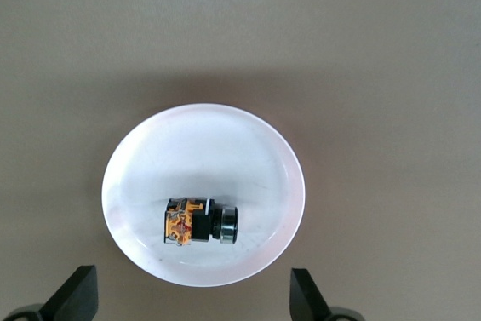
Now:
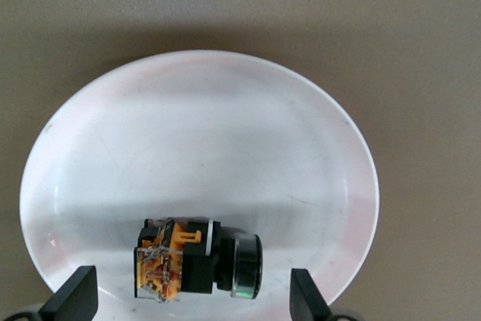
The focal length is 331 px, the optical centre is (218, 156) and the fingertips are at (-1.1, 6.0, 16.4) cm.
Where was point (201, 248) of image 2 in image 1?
[203, 212]
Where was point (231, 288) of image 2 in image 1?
[220, 237]
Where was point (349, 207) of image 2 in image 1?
[290, 190]
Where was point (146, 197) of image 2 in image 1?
[171, 184]
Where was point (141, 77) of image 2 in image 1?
[170, 117]
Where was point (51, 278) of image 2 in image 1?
[114, 233]
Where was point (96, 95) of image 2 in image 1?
[146, 127]
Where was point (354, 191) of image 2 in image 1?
[292, 180]
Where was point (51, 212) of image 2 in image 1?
[116, 193]
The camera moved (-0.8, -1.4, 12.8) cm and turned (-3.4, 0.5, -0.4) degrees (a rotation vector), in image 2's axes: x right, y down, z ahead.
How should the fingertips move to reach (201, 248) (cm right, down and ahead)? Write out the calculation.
Match in image 1: (203, 212)
Lens distortion: small
Corrected for the turn = (203, 212) rotated by (3.4, -0.5, 0.4) degrees = (200, 192)
Shift in y = 192 - 248 = -56 px
Pixels from centre = 192 - 156 = 36 px
Depth = (focal length * move down - pixels from centre * move ahead) / shift = (331 * (-1.4) - 36 * 12.8) / (-56) = (-463.4 - 460.8) / (-56) = -924.2 / (-56) = 16.5 cm
Right of the camera = (x - centre x) * depth / focal length = (201 - 218) * 16.5 / 331 = -0.8 cm
Down from the camera = (y - centre y) * depth / focal length = (248 - 156) * 16.5 / 331 = 4.6 cm
Offset = (right, down, depth) - fingertips = (-0.8, 4.6, 16.5) - (-1.1, 6.0, 16.4) = (0.3, -1.4, 0.1) cm
Is that point where the fingertips would close? maybe
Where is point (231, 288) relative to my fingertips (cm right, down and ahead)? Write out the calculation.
Match in image 1: (220, 237)
Lens distortion: small
Corrected for the turn = (220, 237) rotated by (3.4, -0.5, 0.4) degrees = (217, 216)
Shift in y = 216 - 288 = -72 px
Pixels from centre = 216 - 156 = 60 px
Depth = (focal length * move down - pixels from centre * move ahead) / shift = (331 * (-1.4) - 60 * 12.8) / (-72) = (-463.4 - 768) / (-72) = -1231.4 / (-72) = 17.1 cm
Right of the camera = (x - centre x) * depth / focal length = (231 - 218) * 17.1 / 331 = 0.7 cm
Down from the camera = (y - centre y) * depth / focal length = (288 - 156) * 17.1 / 331 = 6.8 cm
Offset = (right, down, depth) - fingertips = (0.7, 6.8, 17.1) - (-1.1, 6.0, 16.4) = (1.8, 0.8, 0.7) cm
Is that point where the fingertips would close? maybe
